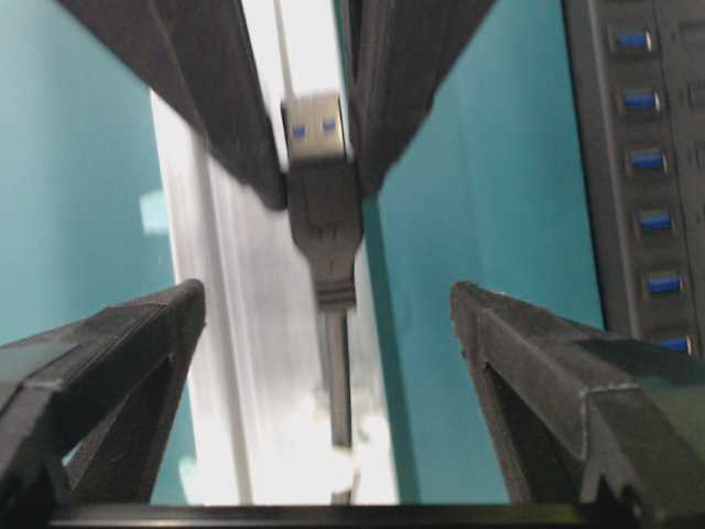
**How far is the surface at (x=171, y=181) from where the picture was taken?**
Approximately 22.2 cm.

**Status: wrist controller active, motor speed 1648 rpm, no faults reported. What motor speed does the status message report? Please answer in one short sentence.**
The reported motor speed is 1648 rpm.

**depth check: the spot located at (x=322, y=177) vs the surface at (x=65, y=447), which is farther**
The spot located at (x=322, y=177).

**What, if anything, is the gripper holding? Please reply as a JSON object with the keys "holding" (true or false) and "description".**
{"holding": true, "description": "a slender dark object with a thin shaft pointing downwards and a tan block-like top"}

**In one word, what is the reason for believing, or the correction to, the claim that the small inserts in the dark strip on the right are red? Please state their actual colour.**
Blue

**How far is the surface at (x=272, y=280) from where the picture was taken?**
Approximately 22.7 cm.

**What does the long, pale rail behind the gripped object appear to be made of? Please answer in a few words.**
Silver-coloured metal, probably aluminium

